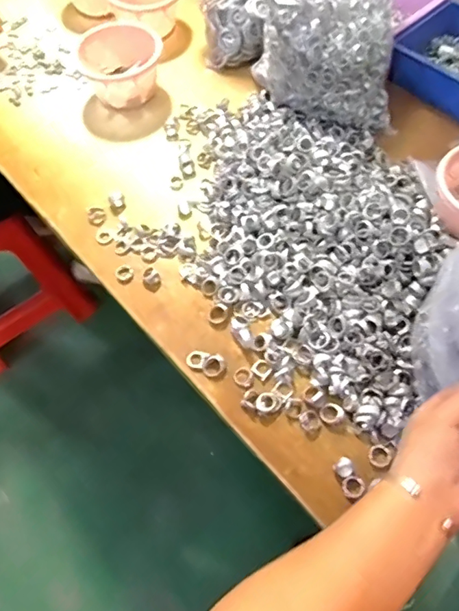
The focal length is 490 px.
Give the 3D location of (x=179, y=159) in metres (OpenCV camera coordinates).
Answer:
(-0.080, -0.236, 0.782)

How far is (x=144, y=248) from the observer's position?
71.6cm

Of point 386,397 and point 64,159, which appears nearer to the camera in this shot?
point 386,397

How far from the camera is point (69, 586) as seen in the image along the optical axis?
1162 millimetres

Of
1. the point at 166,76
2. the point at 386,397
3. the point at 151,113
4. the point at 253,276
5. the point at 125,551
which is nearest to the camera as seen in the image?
the point at 386,397

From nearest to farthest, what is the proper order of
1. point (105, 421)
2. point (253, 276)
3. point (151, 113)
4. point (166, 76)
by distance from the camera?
1. point (253, 276)
2. point (151, 113)
3. point (166, 76)
4. point (105, 421)

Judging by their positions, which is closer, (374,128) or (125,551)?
(374,128)

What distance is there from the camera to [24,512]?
1.23m

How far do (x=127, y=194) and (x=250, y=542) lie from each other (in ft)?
2.86

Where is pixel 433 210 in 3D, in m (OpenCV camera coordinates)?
(0.285, -0.133, 0.677)

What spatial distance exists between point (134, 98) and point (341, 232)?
440 millimetres

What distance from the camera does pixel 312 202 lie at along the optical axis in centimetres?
68.7

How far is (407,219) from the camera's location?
0.64 metres

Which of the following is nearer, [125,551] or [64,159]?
[64,159]

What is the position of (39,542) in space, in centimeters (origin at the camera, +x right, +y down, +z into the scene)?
(-45.4, 56.7, 119.5)

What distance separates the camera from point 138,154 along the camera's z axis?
803 millimetres

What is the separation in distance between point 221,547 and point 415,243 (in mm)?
892

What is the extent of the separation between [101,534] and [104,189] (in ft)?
2.84

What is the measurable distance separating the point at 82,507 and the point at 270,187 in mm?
953

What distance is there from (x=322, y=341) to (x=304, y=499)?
18.4 cm

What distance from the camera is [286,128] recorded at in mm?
765

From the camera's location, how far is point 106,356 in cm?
136.0

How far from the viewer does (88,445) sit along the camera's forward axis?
1.29 metres
